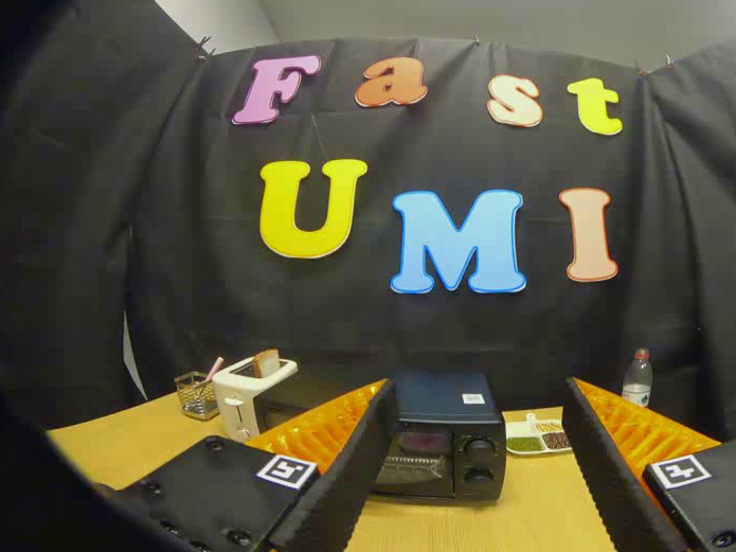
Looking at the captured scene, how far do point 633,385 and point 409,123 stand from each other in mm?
920

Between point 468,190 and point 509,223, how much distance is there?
0.144 metres

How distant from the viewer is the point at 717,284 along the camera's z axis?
49.8 cm

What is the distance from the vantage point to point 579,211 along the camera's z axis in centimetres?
75.3

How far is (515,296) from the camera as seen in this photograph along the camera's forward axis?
0.783 m

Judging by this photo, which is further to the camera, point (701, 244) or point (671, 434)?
point (701, 244)

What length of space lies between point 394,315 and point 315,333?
8.50 inches

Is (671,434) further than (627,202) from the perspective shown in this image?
No

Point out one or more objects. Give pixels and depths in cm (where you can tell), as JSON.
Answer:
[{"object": "counter", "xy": [533, 534]}, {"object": "closed toaster oven", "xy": [437, 439], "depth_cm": 36.4}]

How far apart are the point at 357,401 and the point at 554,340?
2.606 feet

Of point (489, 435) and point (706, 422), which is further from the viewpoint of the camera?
point (706, 422)

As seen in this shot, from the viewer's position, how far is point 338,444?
9.9cm

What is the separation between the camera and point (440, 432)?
14.34 inches

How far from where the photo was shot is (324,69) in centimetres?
91.1

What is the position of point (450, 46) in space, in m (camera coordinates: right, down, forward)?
(0.193, -0.848, 0.846)

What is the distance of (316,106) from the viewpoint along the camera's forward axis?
90.3cm

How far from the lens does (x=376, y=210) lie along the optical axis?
852 mm

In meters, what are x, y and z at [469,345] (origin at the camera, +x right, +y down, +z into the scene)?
(0.239, 0.201, 0.799)
